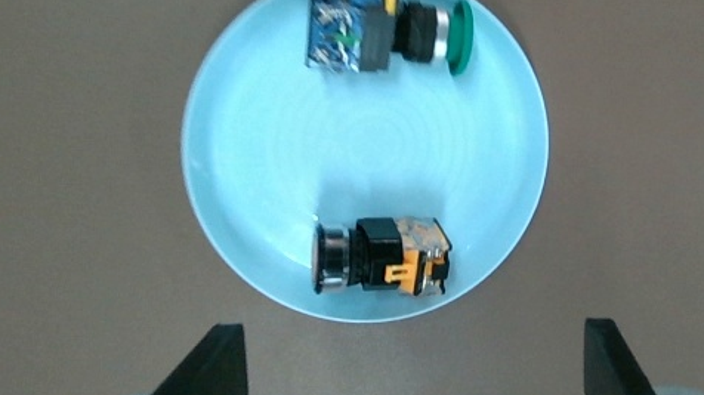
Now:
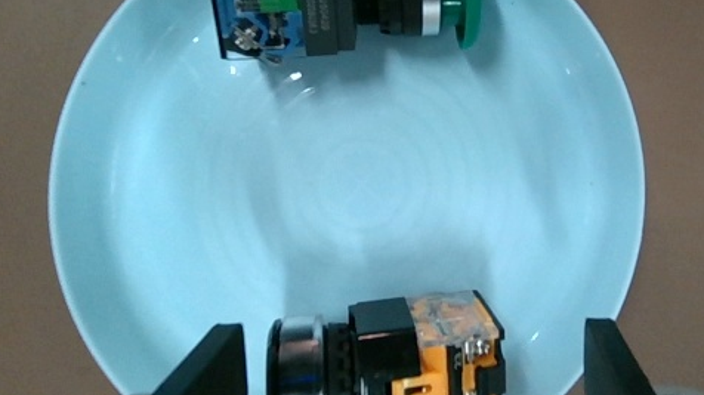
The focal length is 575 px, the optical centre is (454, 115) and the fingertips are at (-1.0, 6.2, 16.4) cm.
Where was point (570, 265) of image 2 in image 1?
[494, 209]
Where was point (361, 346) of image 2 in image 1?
[370, 246]
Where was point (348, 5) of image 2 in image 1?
[389, 45]
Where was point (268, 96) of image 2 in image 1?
[321, 84]
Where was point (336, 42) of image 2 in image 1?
[377, 64]
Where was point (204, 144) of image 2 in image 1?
[278, 110]
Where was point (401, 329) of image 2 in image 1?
[393, 238]
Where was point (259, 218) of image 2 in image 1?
[307, 158]
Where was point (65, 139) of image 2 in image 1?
[195, 100]
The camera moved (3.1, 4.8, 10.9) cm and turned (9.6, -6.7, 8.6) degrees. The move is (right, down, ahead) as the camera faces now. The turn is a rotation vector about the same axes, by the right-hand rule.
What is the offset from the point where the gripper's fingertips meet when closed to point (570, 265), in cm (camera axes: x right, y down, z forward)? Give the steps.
Match in image 1: (494, 209)
Lens distortion: small
With the camera's turn undone = (494, 209) rotated by (-9.6, 6.7, -8.6) degrees = (588, 301)
Shift in y = 301 - 265 = 36 px
Pixels from centre = 301 - 115 = 186 px
Depth = (focal length · move down - pixels from centre · move ahead) / shift = (575 · 4.8 - 186 · 10.9) / 36 = (2760 - 2027.4) / 36 = 732.6 / 36 = 20.4 cm
Right of the camera = (x - centre x) · depth / focal length = (570 - 454) · 20.4 / 575 = 4.1 cm
Down from the camera = (y - centre y) · depth / focal length = (265 - 115) · 20.4 / 575 = 5.3 cm
From the fingertips = (right, down, depth) - fingertips = (4.1, 5.3, 20.4) - (-1.0, 6.2, 16.4) = (5.1, -0.9, 4.0) cm
Would closing now pinch that exact spot? no
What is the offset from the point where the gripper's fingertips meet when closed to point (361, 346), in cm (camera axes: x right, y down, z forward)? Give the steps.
Match in image 1: (370, 246)
Lens distortion: small
With the camera's turn undone = (370, 246) rotated by (-9.6, 6.7, -8.6) degrees = (464, 357)
Shift in x = 464 - 361 = 103 px
Pixels from centre = 464 - 454 = 10 px
Depth = (focal length · move right - pixels from centre · move ahead) / shift = (575 · 3.1 - 10 · 10.9) / 103 = (1782.5 - 109) / 103 = 1673.5 / 103 = 16.2 cm
Right of the camera = (x - centre x) · depth / focal length = (361 - 454) · 16.2 / 575 = -2.6 cm
Down from the camera = (y - centre y) · depth / focal length = (346 - 115) · 16.2 / 575 = 6.5 cm
From the fingertips = (right, down, depth) - fingertips = (-2.6, 6.5, 16.2) - (-1.0, 6.2, 16.4) = (-1.6, 0.3, -0.2) cm
Would closing now pinch that exact spot? yes
